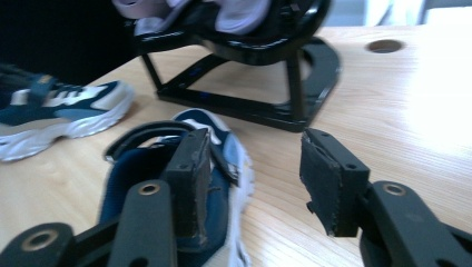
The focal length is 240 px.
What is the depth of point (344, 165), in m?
0.072
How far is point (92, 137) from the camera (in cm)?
36.6
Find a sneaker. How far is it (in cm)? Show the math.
Pixel: (55, 109)
Opposite edges: (49, 76), (70, 137)
Size in pixels = √((70 − 49)² + (137 − 76)²) = 65 px
Real size ≈ 9.4 cm
Distance = focal length × real size ÷ size in pixels = 240 × 9.4 ÷ 65 = 34.7 cm
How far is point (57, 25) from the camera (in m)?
1.005
